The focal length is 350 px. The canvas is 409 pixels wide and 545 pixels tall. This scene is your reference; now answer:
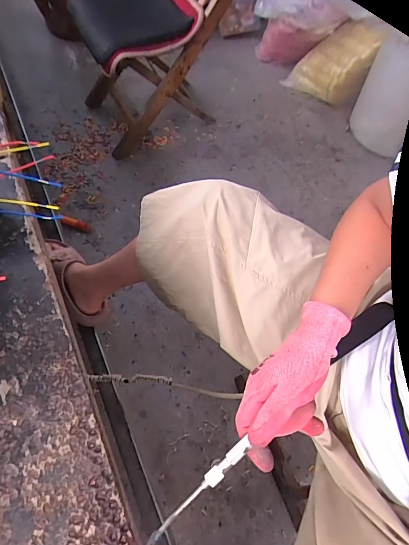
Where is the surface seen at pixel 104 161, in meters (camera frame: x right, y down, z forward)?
(-0.350, -0.387, 1.226)

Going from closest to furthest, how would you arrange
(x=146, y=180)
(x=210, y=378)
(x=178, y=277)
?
(x=178, y=277) < (x=210, y=378) < (x=146, y=180)

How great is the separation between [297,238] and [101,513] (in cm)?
42.4

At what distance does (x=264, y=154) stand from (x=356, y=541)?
3.775ft

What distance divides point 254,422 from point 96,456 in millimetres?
162

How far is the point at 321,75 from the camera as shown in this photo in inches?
53.72

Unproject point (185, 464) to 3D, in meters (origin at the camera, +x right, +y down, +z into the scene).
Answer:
(-0.046, 0.453, 0.828)

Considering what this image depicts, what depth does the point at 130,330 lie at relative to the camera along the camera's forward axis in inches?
38.34

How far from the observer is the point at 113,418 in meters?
0.724

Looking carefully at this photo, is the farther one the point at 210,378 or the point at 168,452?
the point at 210,378

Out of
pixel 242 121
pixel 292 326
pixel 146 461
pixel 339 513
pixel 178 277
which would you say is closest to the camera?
pixel 339 513

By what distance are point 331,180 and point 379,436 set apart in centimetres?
103.0

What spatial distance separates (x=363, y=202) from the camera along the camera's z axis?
1.356 feet

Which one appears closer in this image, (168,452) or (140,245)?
(140,245)

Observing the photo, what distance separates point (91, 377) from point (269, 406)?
0.487 meters

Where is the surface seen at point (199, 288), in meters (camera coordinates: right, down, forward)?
(-0.010, 0.029, 0.641)

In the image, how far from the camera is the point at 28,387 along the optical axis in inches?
14.72

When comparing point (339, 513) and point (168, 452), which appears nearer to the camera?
point (339, 513)

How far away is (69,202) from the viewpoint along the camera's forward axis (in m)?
1.138

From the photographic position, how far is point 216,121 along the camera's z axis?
4.452 feet

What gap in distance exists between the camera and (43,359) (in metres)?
0.389

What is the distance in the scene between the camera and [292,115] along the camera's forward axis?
1.380m

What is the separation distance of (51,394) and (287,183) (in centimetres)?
113.1
